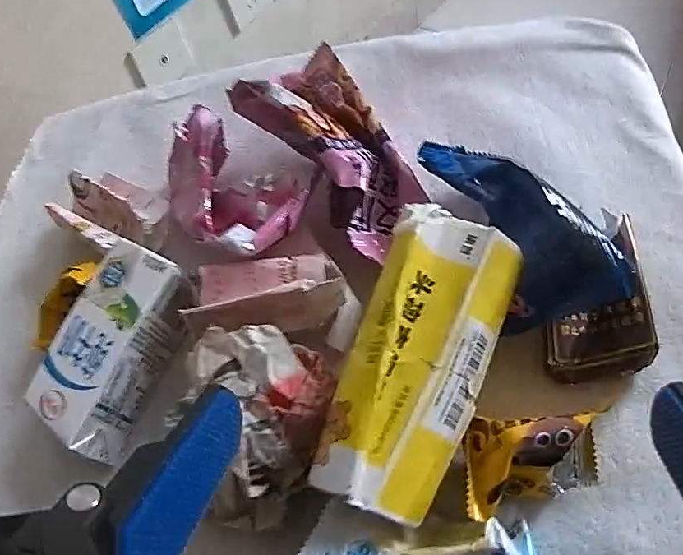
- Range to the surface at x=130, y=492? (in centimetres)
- Approximately 8 centimetres
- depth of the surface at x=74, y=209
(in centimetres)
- Approximately 32 centimetres
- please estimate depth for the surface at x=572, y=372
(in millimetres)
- Approximately 201 millimetres
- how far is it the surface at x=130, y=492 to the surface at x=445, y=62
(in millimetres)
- Approximately 333 millimetres
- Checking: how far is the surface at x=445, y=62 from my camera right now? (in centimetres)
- Approximately 33 centimetres
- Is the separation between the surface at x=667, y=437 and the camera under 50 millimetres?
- No
